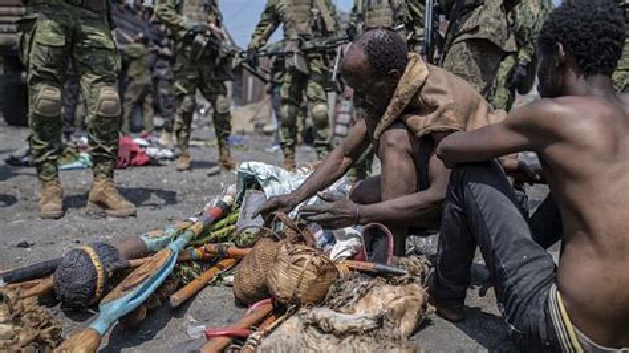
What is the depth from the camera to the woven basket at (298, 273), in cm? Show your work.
Opposite edges: (267, 273), (339, 273)
Real span parallel to the image plane ~ 28.9 cm
Span in pixels = 339 - 267 = 72 px
Focal length ~ 610 px
Distance = focal length * real span / span in pixels = 610 * 28.9 / 72 = 244.8 cm
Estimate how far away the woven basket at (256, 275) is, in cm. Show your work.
Opposite edges: (261, 237), (247, 306)
Real span parallel to the image plane ~ 30.9 cm
Span in pixels = sqrt((261 - 247)**2 + (306 - 237)**2) = 70 px
Distance = focal length * real span / span in pixels = 610 * 30.9 / 70 = 269.3 cm
